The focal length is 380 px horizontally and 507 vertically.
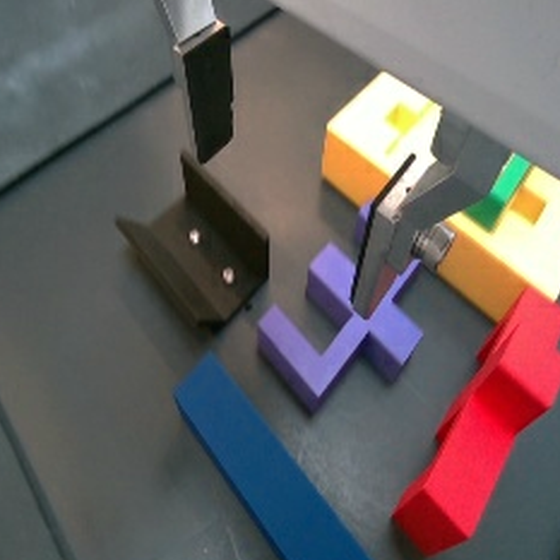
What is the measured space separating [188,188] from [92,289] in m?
0.121

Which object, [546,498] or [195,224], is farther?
[195,224]

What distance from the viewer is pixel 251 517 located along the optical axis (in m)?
0.266

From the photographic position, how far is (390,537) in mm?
272

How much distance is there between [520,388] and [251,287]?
0.217m

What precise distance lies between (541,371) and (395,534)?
0.130 m

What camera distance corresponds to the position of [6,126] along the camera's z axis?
0.392m

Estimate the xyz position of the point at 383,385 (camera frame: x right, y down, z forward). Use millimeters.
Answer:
(88, 68, 323)

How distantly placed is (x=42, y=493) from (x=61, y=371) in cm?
7.6

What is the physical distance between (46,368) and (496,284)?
1.298 ft

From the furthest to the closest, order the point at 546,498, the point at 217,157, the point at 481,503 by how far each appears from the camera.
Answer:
the point at 217,157 > the point at 546,498 > the point at 481,503

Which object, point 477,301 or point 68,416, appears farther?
point 477,301

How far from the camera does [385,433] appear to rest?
0.305m

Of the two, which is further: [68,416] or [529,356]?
[68,416]

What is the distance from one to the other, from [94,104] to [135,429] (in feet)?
1.014

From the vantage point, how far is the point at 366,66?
0.533 meters

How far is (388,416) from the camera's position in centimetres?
31.1

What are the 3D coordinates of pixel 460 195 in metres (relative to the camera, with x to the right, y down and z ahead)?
(0.046, -0.016, 0.098)

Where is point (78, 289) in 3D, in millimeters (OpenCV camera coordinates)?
(-194, 7, 350)

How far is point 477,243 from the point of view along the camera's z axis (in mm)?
329

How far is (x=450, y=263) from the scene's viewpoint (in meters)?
0.357

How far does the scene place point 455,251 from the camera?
34.8 centimetres

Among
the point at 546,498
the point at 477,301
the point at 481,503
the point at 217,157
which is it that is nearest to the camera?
the point at 481,503
